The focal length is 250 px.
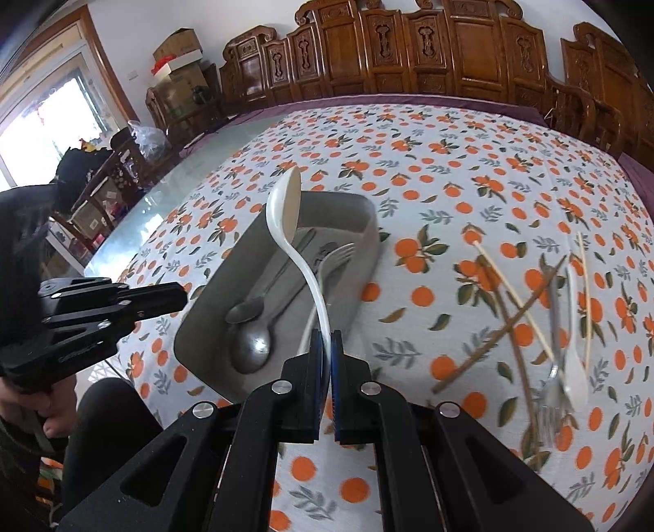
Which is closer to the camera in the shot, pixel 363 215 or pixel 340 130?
pixel 363 215

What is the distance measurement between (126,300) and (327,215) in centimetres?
21.4

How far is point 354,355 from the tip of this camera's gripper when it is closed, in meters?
0.076

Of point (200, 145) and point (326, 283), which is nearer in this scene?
point (326, 283)

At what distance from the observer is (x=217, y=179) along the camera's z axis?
505 millimetres

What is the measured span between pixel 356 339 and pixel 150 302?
6.35 inches

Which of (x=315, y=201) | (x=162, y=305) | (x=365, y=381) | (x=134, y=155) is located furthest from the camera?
(x=134, y=155)

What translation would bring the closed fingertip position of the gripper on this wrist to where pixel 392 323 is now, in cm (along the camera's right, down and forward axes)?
(5.5, 0.3, 7.5)

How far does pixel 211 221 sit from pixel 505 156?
1.687 feet

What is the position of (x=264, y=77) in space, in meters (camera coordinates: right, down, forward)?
(-0.409, -1.331, 1.262)

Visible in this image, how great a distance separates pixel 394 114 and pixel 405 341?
53.8 cm

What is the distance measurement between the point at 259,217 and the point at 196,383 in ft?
0.607

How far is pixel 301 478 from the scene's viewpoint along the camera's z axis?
143mm

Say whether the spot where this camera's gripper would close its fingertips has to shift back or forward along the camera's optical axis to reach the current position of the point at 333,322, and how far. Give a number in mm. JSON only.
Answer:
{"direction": "forward", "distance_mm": 52}

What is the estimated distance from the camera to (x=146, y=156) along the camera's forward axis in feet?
4.364

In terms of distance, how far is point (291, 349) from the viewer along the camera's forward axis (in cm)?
21.1

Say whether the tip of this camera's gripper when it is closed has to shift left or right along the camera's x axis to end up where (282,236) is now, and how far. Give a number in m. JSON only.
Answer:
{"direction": "left", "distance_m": 0.024}

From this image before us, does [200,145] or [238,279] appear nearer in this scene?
[238,279]

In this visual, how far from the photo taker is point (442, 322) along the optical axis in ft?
0.628

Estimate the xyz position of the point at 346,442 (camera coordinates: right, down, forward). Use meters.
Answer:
(0.006, 0.052, 0.066)

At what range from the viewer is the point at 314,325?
218 mm

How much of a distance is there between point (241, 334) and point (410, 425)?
0.660 feet

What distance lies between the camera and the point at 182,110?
1357mm

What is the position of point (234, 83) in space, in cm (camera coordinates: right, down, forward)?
(-68.4, -144.0, 138.7)

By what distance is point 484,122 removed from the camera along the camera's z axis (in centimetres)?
39.7

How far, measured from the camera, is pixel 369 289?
23.1 centimetres

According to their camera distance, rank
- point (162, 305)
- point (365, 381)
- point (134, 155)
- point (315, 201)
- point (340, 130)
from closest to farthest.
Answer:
point (365, 381) → point (162, 305) → point (315, 201) → point (340, 130) → point (134, 155)
